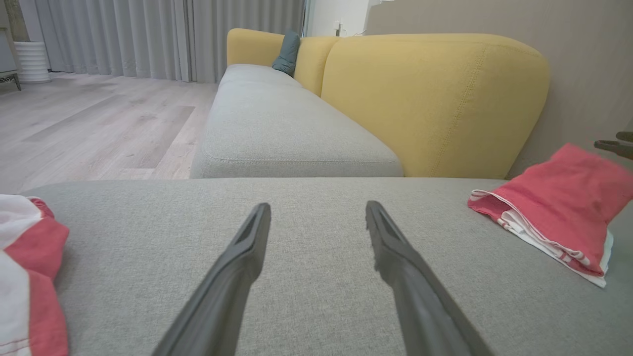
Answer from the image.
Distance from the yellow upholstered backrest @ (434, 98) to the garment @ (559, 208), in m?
about 0.40 m
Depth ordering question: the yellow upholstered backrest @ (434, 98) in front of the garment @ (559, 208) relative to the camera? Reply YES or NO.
NO
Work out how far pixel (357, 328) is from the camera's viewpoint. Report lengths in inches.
about 7 in
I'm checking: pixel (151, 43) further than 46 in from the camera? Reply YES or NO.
YES
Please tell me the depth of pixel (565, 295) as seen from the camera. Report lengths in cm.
about 25 cm
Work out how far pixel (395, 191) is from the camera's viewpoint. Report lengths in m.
about 0.41 m
